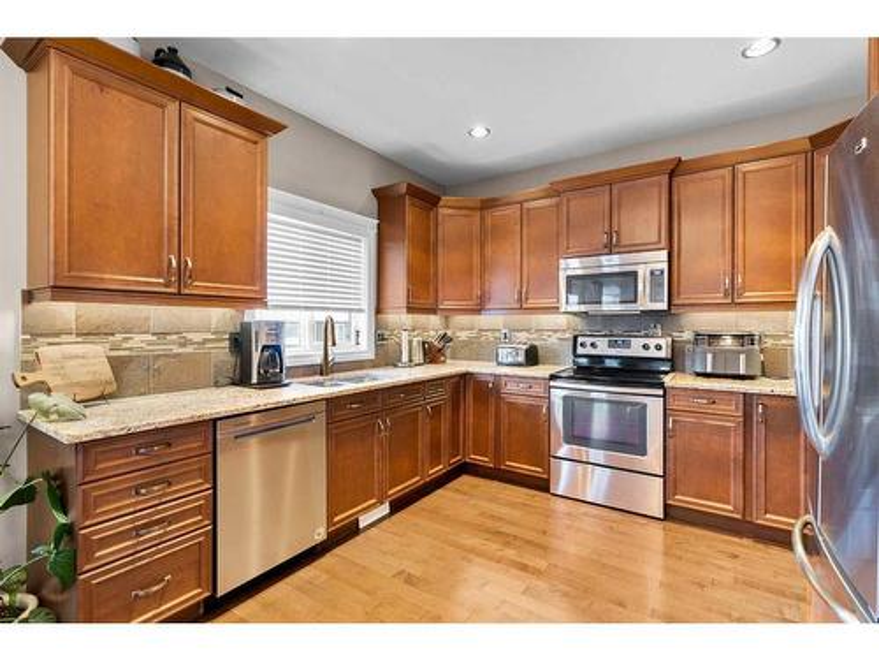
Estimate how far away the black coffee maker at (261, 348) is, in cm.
239.3
